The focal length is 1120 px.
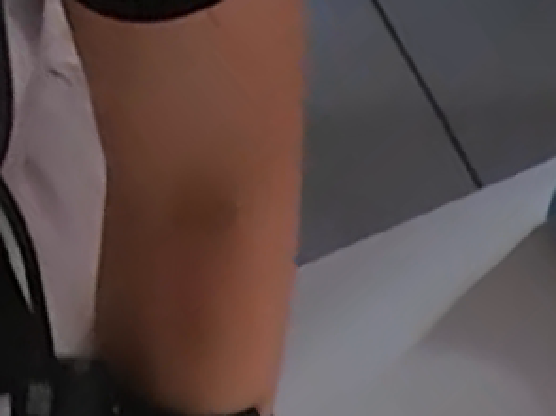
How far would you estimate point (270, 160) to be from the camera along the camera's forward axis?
387 mm

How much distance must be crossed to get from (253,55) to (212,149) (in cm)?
3.4

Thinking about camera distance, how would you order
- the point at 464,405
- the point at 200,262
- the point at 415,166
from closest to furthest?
the point at 200,262, the point at 464,405, the point at 415,166

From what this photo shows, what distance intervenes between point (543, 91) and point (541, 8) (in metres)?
0.151

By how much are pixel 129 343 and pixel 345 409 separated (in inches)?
9.78

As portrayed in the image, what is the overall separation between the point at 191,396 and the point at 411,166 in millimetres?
1181

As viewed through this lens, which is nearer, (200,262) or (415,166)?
(200,262)

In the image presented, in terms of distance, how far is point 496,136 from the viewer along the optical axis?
211.4 centimetres

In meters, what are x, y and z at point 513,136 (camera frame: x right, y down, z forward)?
(0.442, -0.136, 2.090)

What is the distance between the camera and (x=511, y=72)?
2066mm

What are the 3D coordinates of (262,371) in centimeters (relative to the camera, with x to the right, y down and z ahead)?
(-0.5, 6.1, 42.1)

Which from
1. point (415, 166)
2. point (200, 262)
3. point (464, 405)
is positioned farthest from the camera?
point (415, 166)

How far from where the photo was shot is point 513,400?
1.886ft

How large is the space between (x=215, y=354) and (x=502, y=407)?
8.95 inches

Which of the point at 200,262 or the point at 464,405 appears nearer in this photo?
the point at 200,262

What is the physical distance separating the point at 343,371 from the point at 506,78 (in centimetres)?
151.9

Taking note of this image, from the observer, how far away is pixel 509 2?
79.30 inches

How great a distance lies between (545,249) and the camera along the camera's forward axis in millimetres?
602

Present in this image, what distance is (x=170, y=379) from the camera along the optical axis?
414 mm

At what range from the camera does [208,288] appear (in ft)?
1.302

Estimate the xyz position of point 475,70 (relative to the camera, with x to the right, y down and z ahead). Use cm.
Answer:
(37.3, -26.1, 210.8)

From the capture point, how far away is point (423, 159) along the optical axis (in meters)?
1.562
